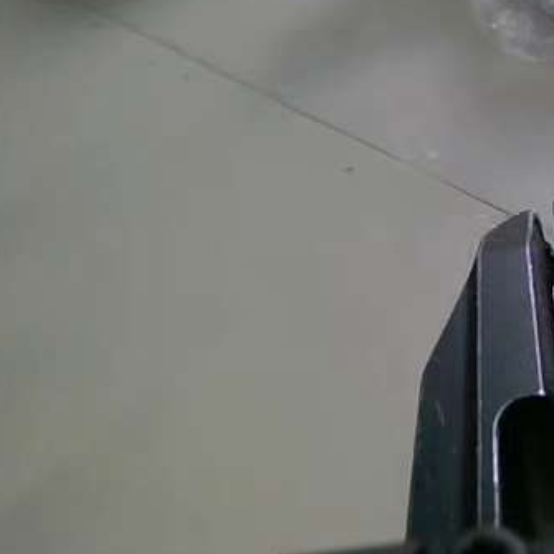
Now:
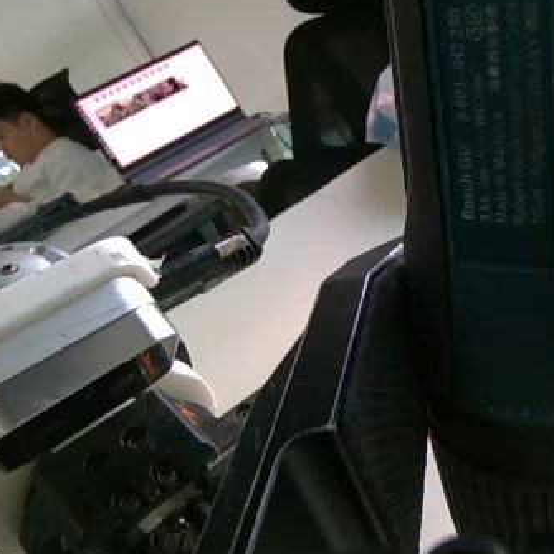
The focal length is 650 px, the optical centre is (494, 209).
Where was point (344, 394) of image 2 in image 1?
on the gripper
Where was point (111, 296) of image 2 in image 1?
out of view
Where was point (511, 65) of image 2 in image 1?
moved
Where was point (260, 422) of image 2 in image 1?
on the gripper
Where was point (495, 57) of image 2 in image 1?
moved
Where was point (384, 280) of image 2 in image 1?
on the gripper
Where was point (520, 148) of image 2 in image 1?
moved
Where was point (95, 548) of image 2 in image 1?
out of view
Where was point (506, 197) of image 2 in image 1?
moved
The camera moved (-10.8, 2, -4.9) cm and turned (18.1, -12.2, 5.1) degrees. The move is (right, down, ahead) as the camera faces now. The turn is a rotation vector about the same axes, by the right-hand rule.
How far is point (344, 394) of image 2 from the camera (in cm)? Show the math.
Same point in image 1: it moves with the camera, so can't triangulate
Estimated depth ≈ 6.4 cm
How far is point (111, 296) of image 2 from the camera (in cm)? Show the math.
Same point in image 1: out of view, so can't triangulate
Estimated depth ≈ 13.8 cm
